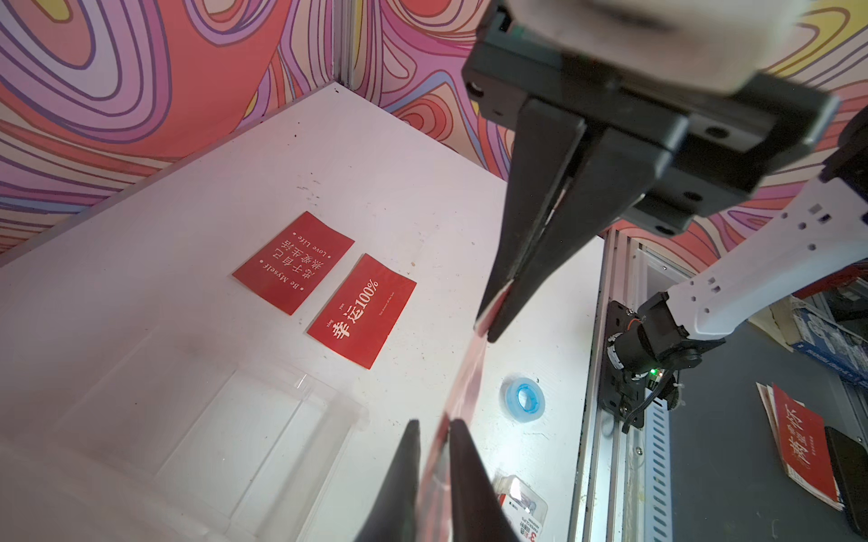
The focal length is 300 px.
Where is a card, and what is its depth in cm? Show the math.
Pixel: (354, 324)
Edges: (337, 352), (386, 267)
Apparent span = √((386 - 337)² + (352 - 267)²) = 98 px
Actual span ≈ 14.0 cm
Depth = focal length · actual span / apparent span = 300 · 14.0 / 98 = 42.9 cm
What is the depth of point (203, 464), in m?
0.30
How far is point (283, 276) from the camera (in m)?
0.42
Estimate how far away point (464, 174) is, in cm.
65.8
